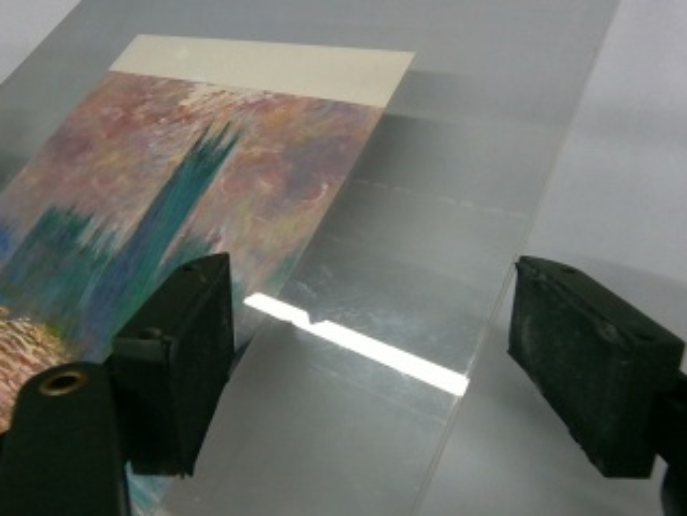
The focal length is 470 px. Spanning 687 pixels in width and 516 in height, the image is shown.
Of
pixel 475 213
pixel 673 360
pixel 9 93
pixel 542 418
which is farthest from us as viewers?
pixel 9 93

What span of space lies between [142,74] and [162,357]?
15.5 cm

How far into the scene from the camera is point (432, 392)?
0.13 m

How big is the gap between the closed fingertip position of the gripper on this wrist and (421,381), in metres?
0.04

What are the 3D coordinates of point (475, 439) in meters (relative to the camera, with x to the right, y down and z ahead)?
(0.034, 0.047, 0.122)

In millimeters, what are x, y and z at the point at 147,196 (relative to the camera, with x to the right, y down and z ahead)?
(-61, -19, 143)

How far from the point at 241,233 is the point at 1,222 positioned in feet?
0.33

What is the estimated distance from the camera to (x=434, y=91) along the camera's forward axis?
0.16 meters

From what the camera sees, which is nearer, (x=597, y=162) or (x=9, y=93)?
(x=597, y=162)

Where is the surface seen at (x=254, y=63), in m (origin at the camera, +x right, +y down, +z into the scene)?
(-0.031, -0.067, 0.161)

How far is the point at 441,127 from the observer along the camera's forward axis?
15.8cm

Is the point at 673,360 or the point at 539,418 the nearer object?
the point at 673,360

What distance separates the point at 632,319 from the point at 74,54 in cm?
30.6

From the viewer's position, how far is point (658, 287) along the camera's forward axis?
11.9 cm

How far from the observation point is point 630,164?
131 millimetres

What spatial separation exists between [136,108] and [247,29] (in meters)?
0.07

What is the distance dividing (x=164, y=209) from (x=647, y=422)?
0.411 feet

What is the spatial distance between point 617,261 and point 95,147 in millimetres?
172

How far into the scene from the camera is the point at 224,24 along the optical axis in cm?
22.1

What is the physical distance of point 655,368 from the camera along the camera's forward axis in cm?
6.4

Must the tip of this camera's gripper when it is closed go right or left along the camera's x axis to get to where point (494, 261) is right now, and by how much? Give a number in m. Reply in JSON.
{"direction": "right", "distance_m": 0.037}

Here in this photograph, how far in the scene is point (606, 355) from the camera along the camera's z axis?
6.7 cm

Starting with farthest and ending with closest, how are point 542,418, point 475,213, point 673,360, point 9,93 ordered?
point 9,93 → point 475,213 → point 542,418 → point 673,360

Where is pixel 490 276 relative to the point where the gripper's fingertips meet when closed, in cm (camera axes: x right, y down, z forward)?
(3.6, -0.1, 2.3)

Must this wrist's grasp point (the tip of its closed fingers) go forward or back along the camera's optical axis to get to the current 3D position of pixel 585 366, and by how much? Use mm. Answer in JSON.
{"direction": "back", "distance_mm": 40}

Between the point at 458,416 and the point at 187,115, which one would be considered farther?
the point at 187,115

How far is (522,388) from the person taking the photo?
12.2cm
